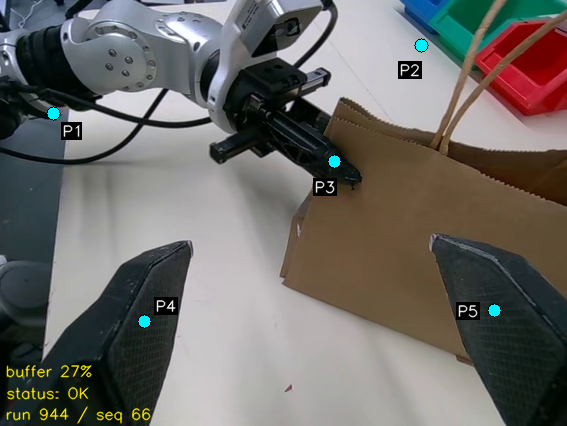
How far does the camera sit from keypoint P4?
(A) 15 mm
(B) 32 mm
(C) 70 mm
(C) 70 mm

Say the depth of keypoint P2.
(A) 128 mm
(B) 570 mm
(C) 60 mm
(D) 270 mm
(B) 570 mm

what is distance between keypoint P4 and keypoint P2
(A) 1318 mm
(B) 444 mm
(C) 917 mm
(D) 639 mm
(D) 639 mm

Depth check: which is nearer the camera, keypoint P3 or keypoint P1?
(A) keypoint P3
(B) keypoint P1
(A) keypoint P3

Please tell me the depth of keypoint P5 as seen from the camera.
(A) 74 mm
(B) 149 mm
(A) 74 mm

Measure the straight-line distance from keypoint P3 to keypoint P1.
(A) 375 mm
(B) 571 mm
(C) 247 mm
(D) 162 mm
(C) 247 mm

